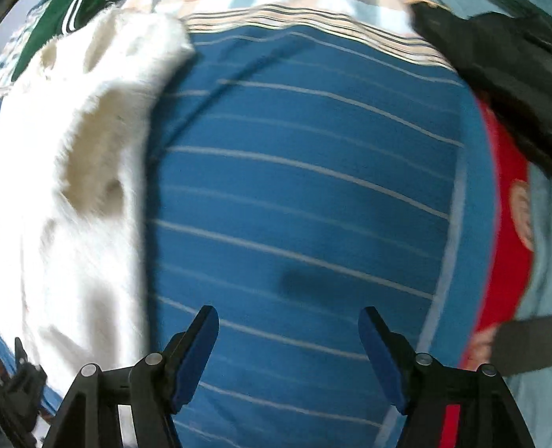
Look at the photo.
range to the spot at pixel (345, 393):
164 mm
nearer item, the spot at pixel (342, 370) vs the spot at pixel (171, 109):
the spot at pixel (342, 370)
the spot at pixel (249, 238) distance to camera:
183 mm
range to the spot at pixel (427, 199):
172 mm
